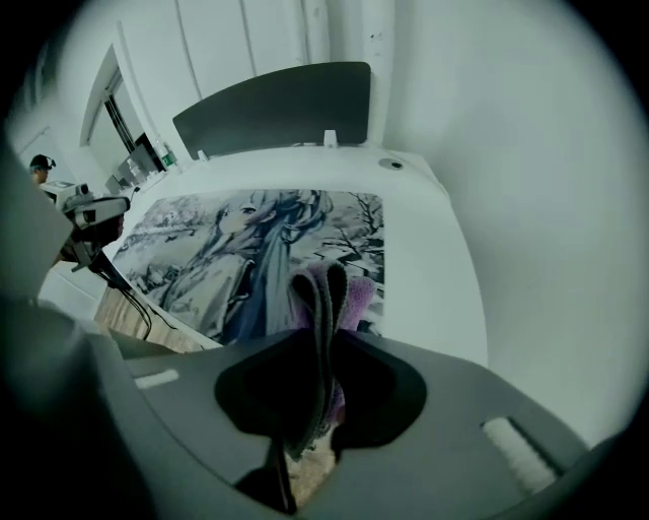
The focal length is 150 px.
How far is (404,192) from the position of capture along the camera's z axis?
285 mm

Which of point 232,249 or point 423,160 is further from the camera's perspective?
point 423,160

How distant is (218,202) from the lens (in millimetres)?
314

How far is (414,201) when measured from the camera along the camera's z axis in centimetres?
26.8

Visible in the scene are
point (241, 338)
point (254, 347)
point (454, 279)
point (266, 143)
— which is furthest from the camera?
point (266, 143)

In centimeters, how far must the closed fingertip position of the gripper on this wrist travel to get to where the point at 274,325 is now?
8.0

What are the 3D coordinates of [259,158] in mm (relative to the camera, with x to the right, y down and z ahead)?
(-222, -320, 443)

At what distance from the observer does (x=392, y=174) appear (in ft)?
1.082

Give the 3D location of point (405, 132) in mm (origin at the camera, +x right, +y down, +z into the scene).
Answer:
(267, -406, 397)

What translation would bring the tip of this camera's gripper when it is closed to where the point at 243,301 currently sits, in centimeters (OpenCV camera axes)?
(-9.7, 0.7, 7.2)

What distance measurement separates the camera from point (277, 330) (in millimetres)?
158

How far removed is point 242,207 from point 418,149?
0.567 meters

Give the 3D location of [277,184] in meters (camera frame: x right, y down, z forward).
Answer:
(-0.111, -0.162, 0.329)

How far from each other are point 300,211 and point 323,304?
0.678ft

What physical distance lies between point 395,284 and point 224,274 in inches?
9.36

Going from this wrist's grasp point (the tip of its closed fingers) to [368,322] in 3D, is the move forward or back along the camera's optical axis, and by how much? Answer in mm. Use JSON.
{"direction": "forward", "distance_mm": 51}

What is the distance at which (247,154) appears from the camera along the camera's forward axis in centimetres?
48.8

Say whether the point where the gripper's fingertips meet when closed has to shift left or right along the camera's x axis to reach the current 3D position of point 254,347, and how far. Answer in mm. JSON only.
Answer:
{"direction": "left", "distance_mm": 29}

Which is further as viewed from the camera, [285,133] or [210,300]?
[285,133]

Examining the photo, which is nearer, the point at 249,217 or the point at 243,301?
the point at 243,301

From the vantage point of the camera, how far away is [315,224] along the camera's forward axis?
0.800ft

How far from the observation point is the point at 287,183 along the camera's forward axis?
1.073ft

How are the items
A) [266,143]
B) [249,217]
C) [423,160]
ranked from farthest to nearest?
[266,143]
[423,160]
[249,217]

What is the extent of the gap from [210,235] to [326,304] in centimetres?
28.0

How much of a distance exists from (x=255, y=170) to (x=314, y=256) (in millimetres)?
363

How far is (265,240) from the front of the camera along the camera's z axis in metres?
0.233

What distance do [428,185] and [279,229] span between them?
0.344 meters
